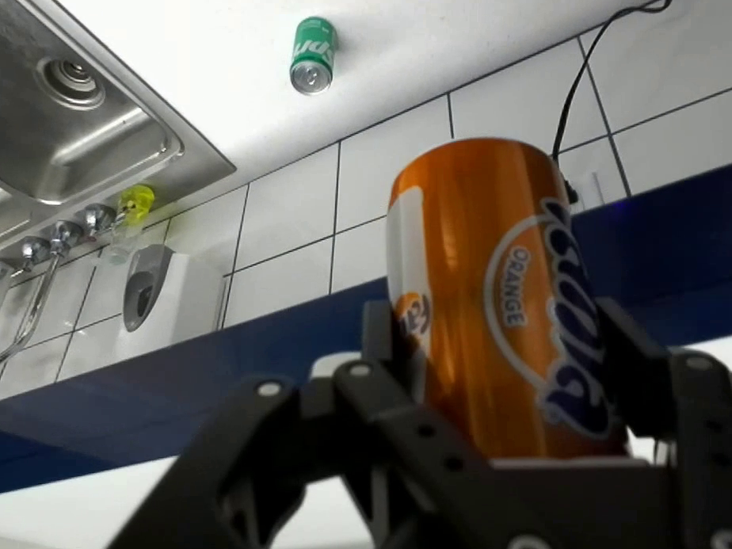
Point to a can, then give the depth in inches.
column 467, row 252, 6 in

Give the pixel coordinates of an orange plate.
orange plate not found

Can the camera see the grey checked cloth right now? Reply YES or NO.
NO

